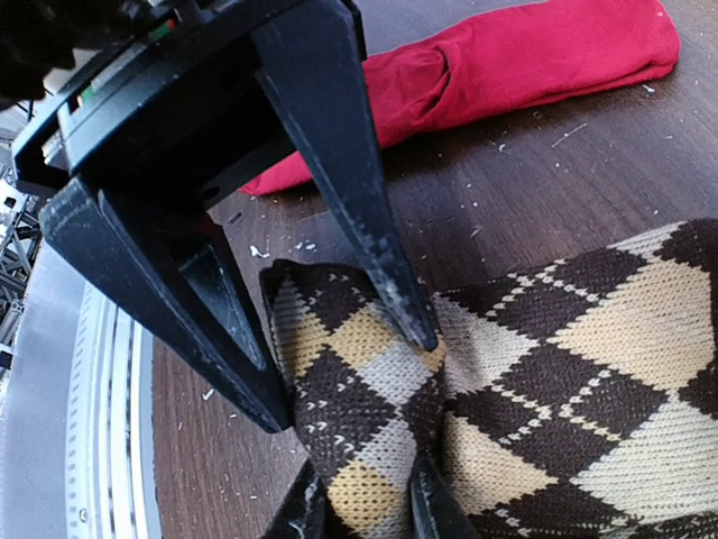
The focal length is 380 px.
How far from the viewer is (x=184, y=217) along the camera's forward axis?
4.16 inches

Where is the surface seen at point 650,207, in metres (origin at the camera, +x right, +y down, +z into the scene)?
(0.091, -0.019, 0.097)

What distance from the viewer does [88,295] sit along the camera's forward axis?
29.6 centimetres

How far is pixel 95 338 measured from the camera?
0.250 metres

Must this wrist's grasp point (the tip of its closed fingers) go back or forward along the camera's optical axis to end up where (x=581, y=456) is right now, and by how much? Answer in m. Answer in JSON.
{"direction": "back", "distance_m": 0.019}

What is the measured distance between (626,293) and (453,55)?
128 millimetres

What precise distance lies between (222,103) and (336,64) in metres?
0.030

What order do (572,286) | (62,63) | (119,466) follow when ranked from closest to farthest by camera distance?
(62,63)
(572,286)
(119,466)

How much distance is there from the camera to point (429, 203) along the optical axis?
0.144m

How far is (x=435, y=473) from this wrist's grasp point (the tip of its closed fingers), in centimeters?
2.2

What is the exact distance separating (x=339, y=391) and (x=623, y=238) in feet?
0.311

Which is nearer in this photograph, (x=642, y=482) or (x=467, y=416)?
(x=642, y=482)

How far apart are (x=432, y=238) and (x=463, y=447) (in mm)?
74

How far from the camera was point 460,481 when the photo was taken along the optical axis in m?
0.084

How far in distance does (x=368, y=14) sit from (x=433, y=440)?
0.950 ft

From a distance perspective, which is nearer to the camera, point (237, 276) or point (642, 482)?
point (642, 482)

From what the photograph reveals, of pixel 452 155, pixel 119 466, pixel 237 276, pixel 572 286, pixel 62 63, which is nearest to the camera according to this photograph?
pixel 62 63

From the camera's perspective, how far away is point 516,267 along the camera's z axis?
11.5cm

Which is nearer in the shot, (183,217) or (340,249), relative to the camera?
(183,217)

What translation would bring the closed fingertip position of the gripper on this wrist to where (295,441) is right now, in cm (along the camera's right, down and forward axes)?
(-2.7, 0.9, 3.5)

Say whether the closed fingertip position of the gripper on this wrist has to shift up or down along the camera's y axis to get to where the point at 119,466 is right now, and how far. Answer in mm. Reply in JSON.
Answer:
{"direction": "down", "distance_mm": 65}

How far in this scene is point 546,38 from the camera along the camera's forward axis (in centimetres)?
13.9

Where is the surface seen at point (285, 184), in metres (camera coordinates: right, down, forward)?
(-0.037, -0.038, 0.175)

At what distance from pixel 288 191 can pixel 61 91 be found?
13.2 centimetres

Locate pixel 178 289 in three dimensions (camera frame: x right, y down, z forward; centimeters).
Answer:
(-4.2, 0.5, 7.9)

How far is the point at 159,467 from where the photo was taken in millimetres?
157

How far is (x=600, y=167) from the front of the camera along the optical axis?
0.367ft
